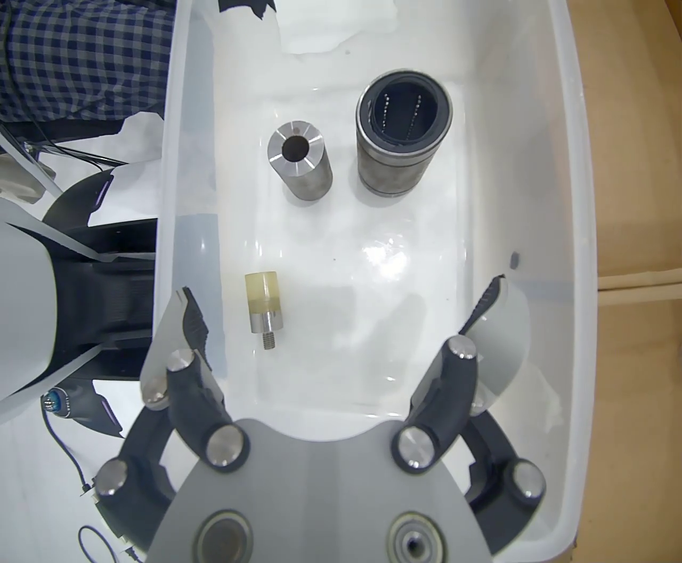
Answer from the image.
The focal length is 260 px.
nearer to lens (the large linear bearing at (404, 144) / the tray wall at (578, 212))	The tray wall
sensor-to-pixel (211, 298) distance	218 mm
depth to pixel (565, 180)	104 mm
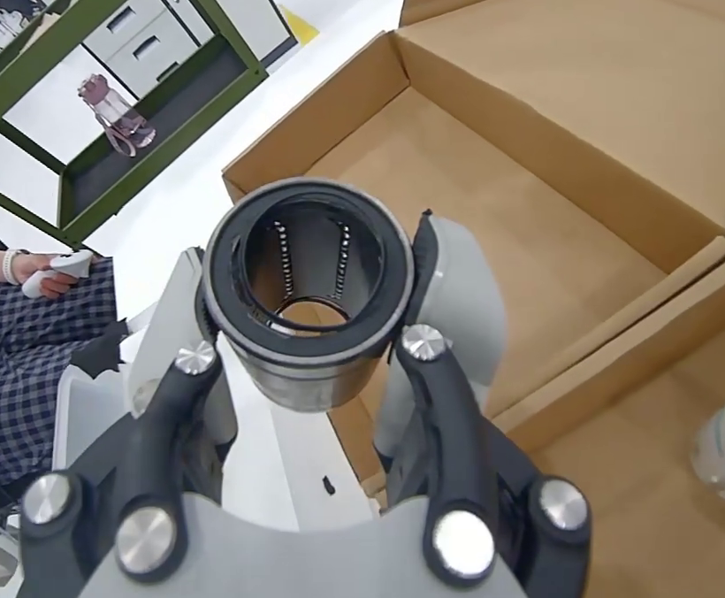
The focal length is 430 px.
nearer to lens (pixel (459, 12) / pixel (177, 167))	Pixel (459, 12)
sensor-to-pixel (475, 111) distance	330 mm
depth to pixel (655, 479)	225 mm
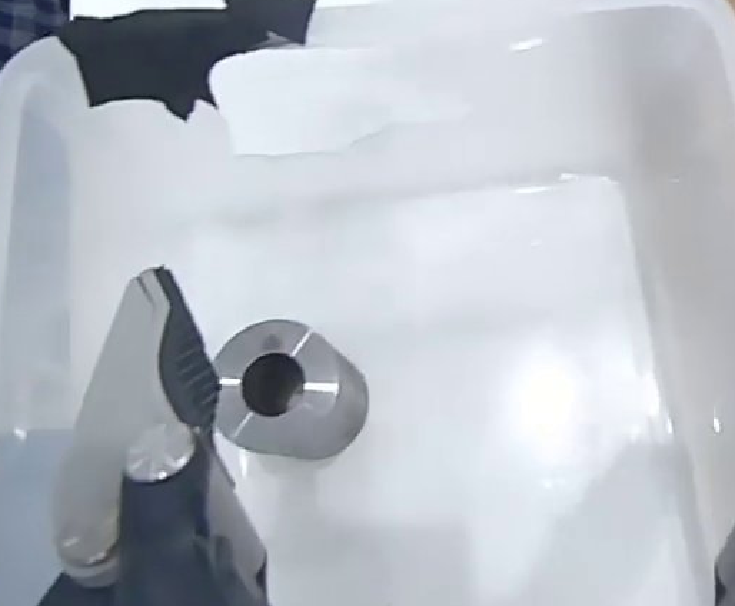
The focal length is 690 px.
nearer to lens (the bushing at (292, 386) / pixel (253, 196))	The bushing at (292, 386)
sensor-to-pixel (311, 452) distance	225 mm
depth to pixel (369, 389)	251 mm
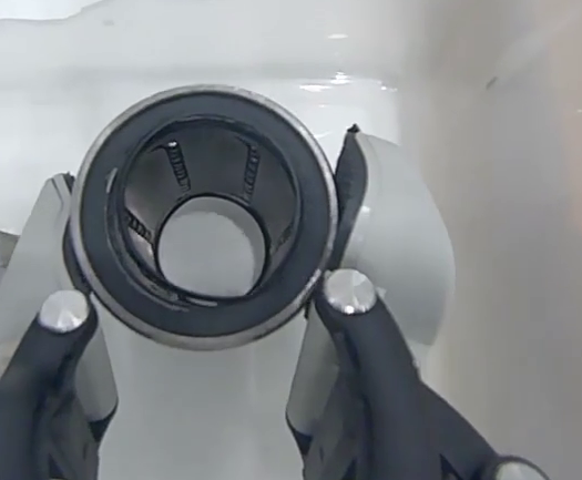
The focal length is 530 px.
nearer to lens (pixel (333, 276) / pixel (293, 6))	Pixel (333, 276)
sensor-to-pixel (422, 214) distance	103 mm
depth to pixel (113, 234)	100 mm
